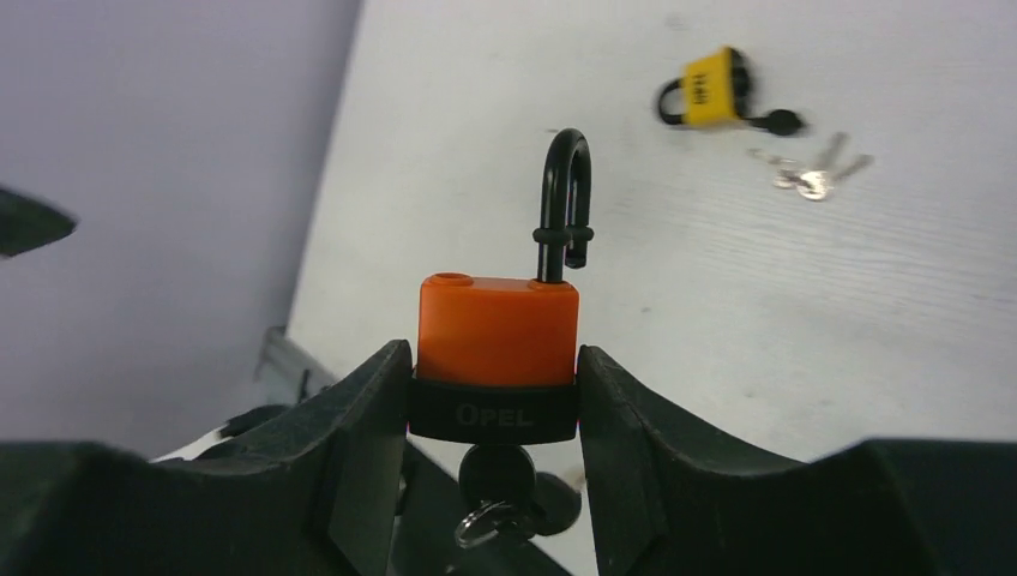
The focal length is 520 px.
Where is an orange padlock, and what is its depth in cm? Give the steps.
Location: (492, 389)
Opposite edges: (427, 278), (577, 290)
Span in the image = √((577 − 427)² + (290 − 278)²) = 150 px
True span ≈ 3.9 cm
Depth = focal length × true span ÷ span in the image = 520 × 3.9 ÷ 150 = 13.5 cm
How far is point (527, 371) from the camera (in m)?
0.135
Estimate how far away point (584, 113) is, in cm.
44.9
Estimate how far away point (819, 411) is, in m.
0.316
